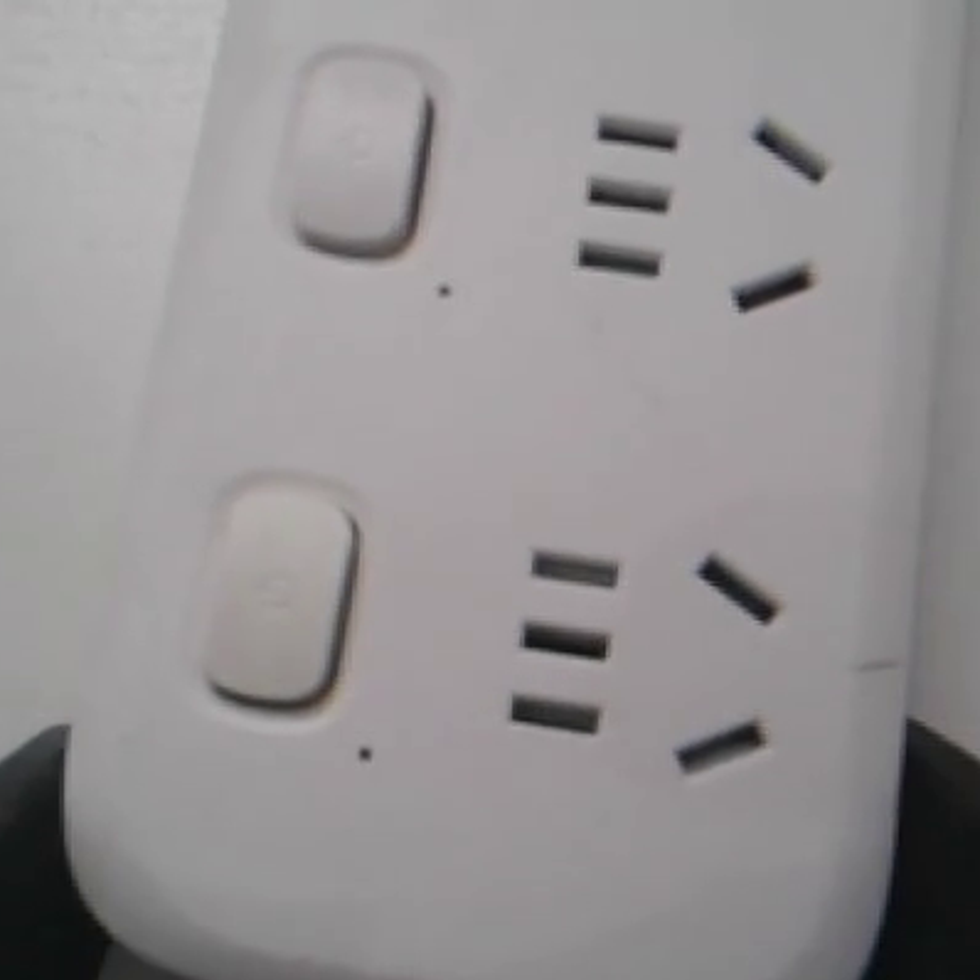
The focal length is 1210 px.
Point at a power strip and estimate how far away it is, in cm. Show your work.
Position in the image: (491, 720)
Endpoints: (135, 474), (915, 538)
Size in the image = √((915 - 135)² + (538 - 474)²) = 783 px
Actual size ≈ 6.5 cm
Distance = focal length · actual size / size in the image = 1210 · 6.5 / 783 = 10.0 cm
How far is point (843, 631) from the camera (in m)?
0.10
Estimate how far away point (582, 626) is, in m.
0.10
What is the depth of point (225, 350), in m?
0.10
